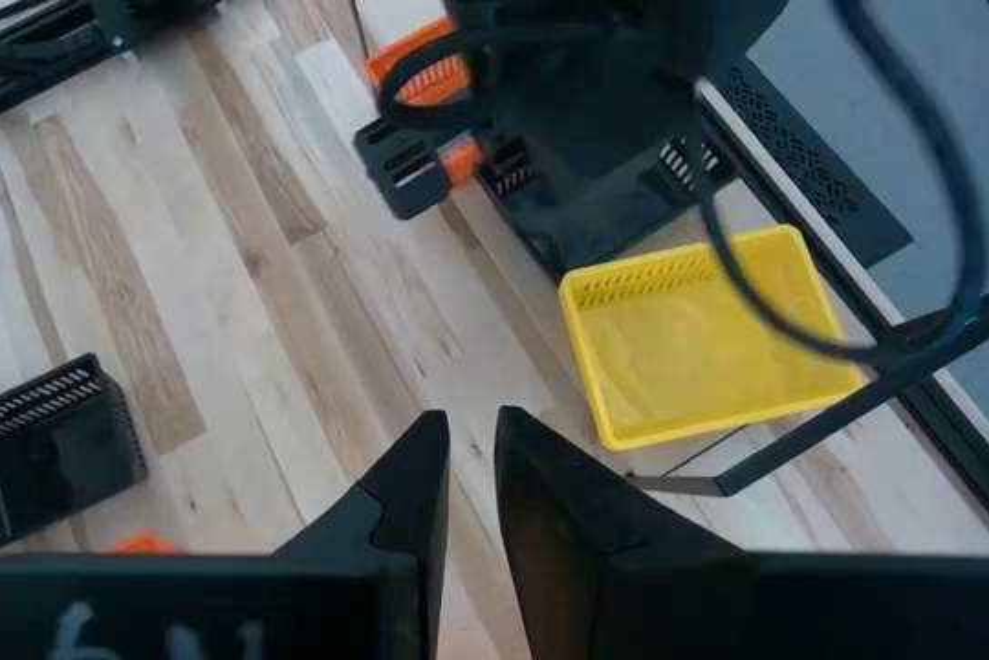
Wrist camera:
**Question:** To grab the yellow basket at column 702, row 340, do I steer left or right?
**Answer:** right

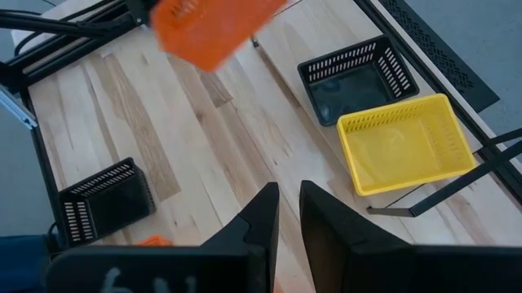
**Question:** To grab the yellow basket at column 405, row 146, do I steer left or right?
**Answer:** right

